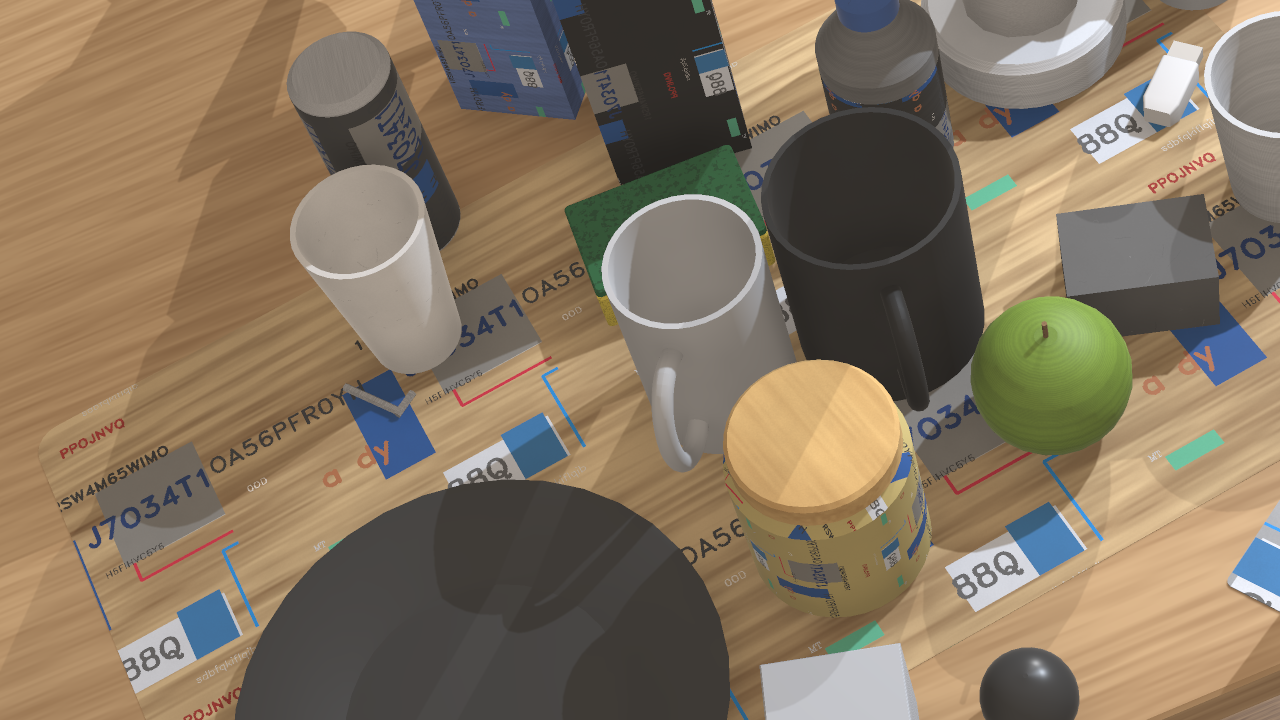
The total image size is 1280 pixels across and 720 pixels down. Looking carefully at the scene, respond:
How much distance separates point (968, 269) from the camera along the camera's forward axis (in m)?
1.110

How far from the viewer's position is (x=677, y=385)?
3.635ft

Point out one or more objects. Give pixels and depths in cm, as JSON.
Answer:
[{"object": "ball", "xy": [1029, 687], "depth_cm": 101.1}]

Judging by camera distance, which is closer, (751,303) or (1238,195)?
(751,303)

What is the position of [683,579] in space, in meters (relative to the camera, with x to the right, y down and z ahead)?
(0.020, 0.102, 1.104)

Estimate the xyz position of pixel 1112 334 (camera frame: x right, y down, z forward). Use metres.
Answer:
(0.214, -0.012, 1.080)

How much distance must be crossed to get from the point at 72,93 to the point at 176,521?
312mm

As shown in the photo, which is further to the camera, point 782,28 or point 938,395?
point 782,28

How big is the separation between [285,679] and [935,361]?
1.123ft

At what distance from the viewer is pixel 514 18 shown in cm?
122.6

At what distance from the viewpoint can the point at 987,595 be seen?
108.5 cm

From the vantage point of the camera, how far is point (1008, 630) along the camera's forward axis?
42.26 inches

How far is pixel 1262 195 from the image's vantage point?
114.0 centimetres

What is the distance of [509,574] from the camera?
3.733ft

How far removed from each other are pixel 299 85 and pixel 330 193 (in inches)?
2.16

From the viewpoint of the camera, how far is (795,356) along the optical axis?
1177mm

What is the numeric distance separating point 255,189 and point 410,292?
19.3 cm
